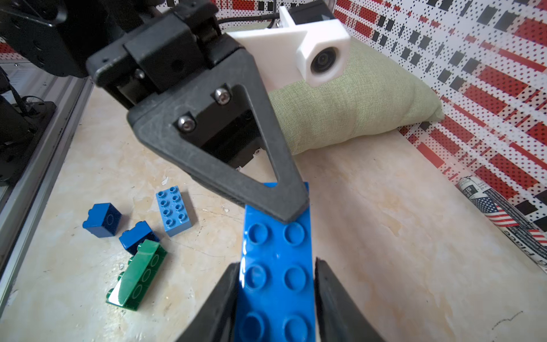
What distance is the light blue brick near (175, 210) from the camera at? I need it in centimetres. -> 27.9
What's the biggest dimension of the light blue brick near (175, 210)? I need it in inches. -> 2.7
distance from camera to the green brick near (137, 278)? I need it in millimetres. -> 213
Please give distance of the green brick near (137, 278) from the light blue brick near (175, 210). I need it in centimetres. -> 8.7
